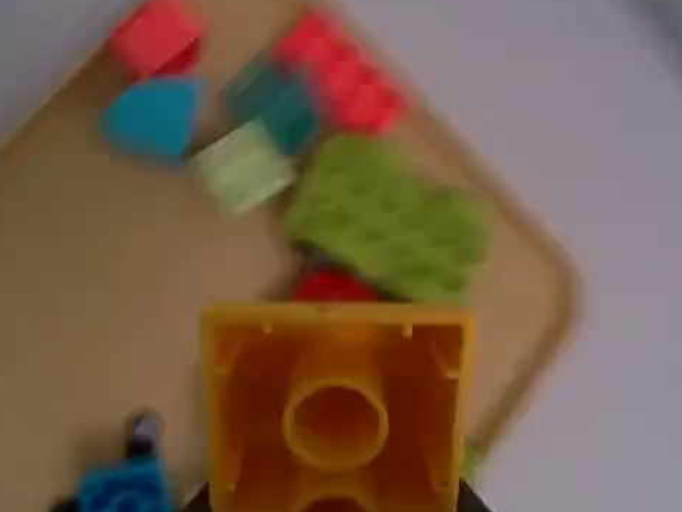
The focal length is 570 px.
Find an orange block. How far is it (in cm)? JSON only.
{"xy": [337, 426], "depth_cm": 7.8}
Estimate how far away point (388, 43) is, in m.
0.275
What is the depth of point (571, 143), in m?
0.310
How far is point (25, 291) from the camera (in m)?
0.228
